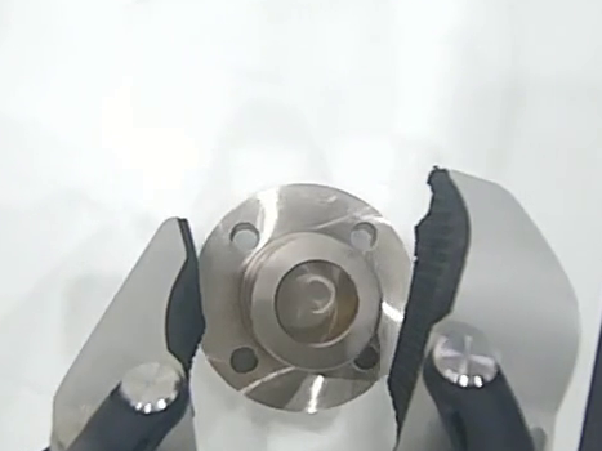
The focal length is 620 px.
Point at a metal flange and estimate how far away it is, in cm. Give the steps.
Position in the image: (308, 345)
Edge pixels: (306, 184), (306, 412)
Apparent size = 412 - 184 = 228 px
True size: about 5.0 cm
Depth = focal length * true size / apparent size = 620 * 5.0 / 228 = 13.6 cm
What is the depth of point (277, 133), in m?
0.163
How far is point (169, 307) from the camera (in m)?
0.100
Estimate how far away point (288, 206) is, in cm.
13.6
